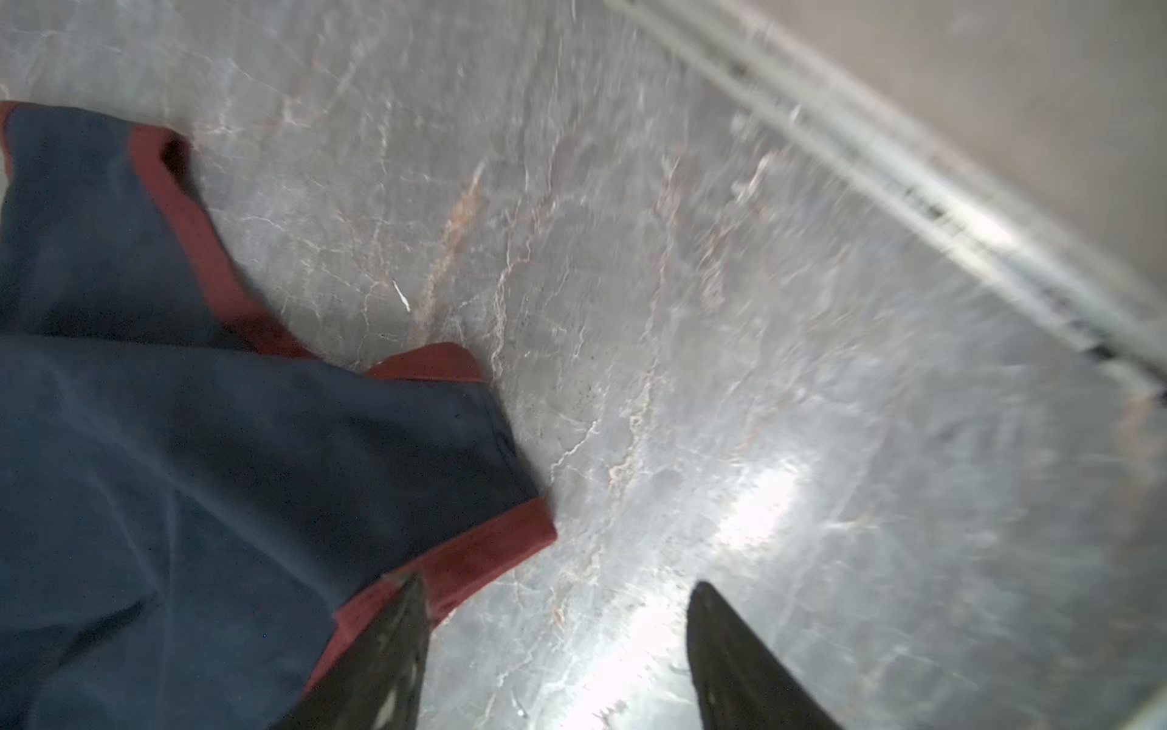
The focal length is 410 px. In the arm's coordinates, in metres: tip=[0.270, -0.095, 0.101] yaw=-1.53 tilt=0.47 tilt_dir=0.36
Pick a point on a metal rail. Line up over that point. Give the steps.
Metal rail: at (915, 182)
Going straight down, the gripper lands at: (587, 478)
Gap right in the picture ≈ 0.132 m
Gap up in the picture ≈ 0.117 m
Picture right, in the arm's axes = (cos(yaw), sin(yaw)) = (cos(-1.53), sin(-1.53)) = (0.041, -0.999)
Picture up, in the arm's axes = (-sin(yaw), cos(yaw)) = (0.999, 0.041)
Move = gap right × picture right + gap up × picture up = 0.132 × (0.041, -0.999) + 0.117 × (0.999, 0.041) = (0.122, -0.127) m
New position = tip + move = (0.270, -0.095) + (0.122, -0.127) = (0.392, -0.222) m
Length of the move = √(0.122² + (-0.127)²) = 0.176 m
Lined up to begin with (within 0.02 m)? 0.176 ≥ 0.02, so no
